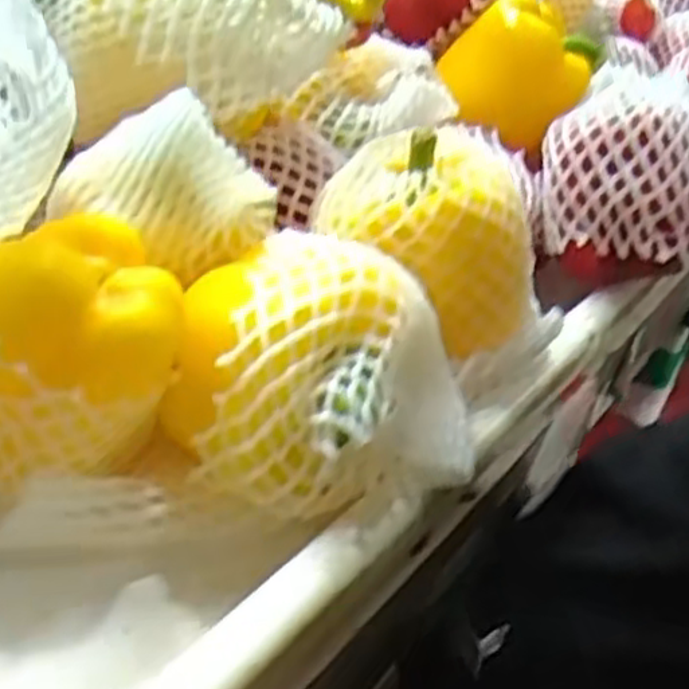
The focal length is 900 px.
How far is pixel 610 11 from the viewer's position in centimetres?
80.5

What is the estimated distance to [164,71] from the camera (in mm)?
375

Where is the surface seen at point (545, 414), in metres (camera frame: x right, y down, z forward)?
(0.091, 0.032, 0.413)

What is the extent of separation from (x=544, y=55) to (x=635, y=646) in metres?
0.32

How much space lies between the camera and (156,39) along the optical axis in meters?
0.37

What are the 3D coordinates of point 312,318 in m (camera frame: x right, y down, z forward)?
(-0.011, -0.008, 0.298)

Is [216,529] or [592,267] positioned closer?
[216,529]

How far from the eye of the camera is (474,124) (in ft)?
1.68

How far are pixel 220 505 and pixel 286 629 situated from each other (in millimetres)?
67

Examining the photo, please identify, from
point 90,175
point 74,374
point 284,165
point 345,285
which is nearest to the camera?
point 74,374

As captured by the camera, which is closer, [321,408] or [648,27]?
[321,408]

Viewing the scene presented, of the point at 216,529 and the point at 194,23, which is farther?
the point at 194,23

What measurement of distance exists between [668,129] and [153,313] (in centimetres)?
29.7

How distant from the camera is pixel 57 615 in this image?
0.966 ft

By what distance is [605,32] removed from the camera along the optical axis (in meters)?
0.79

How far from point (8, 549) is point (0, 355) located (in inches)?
2.87

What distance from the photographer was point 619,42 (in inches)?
30.79

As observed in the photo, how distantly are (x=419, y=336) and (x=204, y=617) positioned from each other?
0.12 meters

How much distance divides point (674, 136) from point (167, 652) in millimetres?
346

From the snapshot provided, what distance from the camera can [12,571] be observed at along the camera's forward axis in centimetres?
30.5

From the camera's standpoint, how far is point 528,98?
0.52 metres

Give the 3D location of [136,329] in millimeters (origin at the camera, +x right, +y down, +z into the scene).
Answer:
(-66, -5, 286)

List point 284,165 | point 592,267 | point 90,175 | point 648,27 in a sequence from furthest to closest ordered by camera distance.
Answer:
point 648,27, point 592,267, point 284,165, point 90,175
